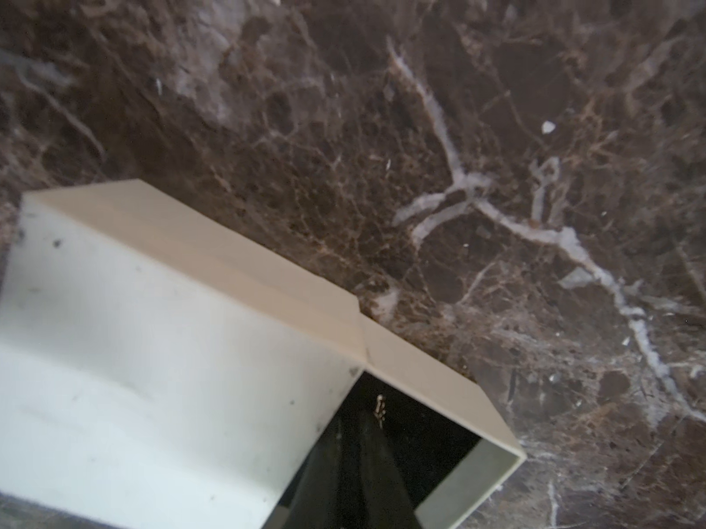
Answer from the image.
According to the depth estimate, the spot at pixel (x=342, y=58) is 0.086 m from the camera.
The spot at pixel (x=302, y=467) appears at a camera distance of 0.084 m.
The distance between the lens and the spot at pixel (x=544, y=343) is 0.125 m.
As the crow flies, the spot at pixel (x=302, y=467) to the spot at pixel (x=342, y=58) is 0.110 m.
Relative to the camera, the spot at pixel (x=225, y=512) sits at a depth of 0.087 m.
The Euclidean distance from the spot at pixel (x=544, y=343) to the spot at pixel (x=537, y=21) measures 0.108 m.
